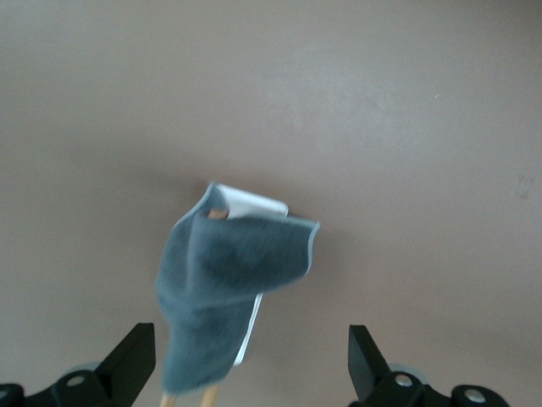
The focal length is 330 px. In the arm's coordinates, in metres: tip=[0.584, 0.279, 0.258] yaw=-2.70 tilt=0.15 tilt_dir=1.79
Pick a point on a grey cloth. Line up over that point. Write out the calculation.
Grey cloth: at (218, 263)
Where the gripper would land: (268, 232)
Error right in the image: about -0.043 m
Error up in the image: about -0.017 m
Image right, in the arm's axes = (cos(yaw), sin(yaw)) = (cos(-2.70), sin(-2.70)) = (-0.904, -0.427)
Image up, in the arm's axes = (-sin(yaw), cos(yaw)) = (0.427, -0.904)
Move = error right * image right + error up * image up = -0.043 * (-0.904, -0.427) + (-0.017) * (0.427, -0.904) = (0.032, 0.034) m
Goal = tip + move = (0.584, 0.279) + (0.032, 0.034) = (0.616, 0.313) m
Distance to move = sqrt(0.032^2 + 0.034^2) = 0.047 m
Lined up to begin with (within 0.02 m)? 0.047 >= 0.02, so no
